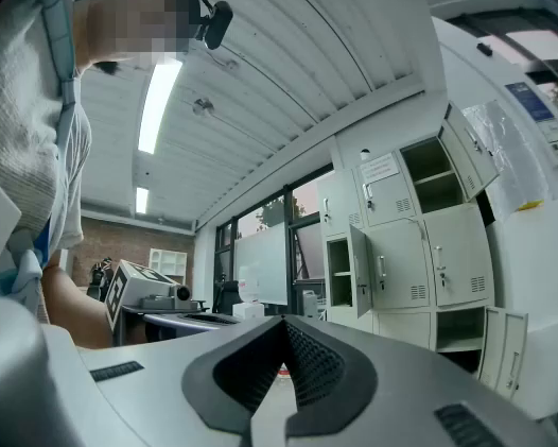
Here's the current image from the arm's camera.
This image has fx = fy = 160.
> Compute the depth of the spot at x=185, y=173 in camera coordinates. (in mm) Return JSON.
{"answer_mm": 2506}
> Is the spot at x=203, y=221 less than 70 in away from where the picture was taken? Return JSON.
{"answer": false}
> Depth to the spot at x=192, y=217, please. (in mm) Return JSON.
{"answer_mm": 4187}
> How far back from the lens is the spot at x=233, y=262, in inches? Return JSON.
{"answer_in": 134.3}
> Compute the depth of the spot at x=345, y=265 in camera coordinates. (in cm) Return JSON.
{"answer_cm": 107.0}
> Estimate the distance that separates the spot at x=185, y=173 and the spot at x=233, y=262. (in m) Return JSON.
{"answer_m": 2.041}
